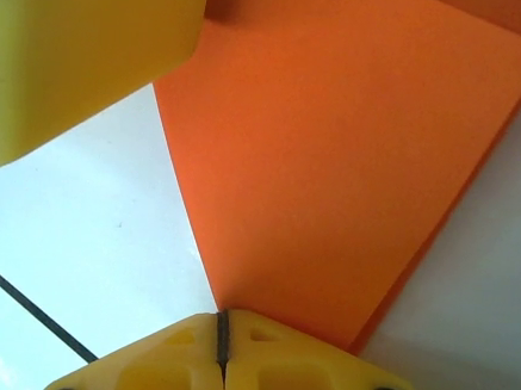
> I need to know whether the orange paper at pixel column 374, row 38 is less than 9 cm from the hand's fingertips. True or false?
True
